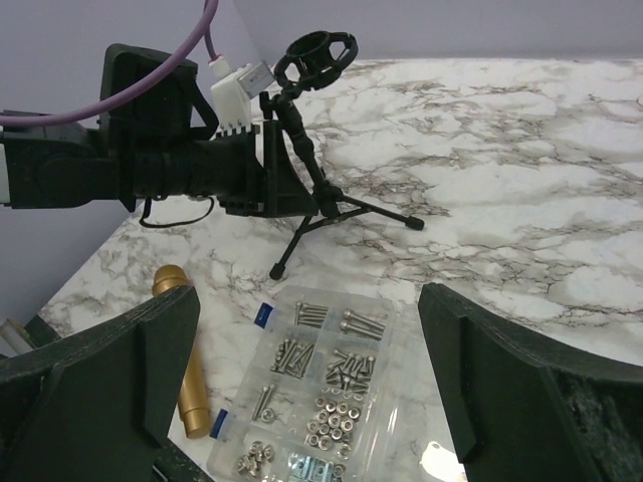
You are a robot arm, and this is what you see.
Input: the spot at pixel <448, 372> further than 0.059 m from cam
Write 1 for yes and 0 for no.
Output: 1
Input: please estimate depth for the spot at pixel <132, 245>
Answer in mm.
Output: 665 mm
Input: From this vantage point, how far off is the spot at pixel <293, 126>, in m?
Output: 0.41 m
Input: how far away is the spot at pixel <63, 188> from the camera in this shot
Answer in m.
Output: 0.30 m
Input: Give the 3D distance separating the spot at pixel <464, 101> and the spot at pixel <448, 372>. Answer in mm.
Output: 571 mm
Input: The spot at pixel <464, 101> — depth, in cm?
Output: 60 cm
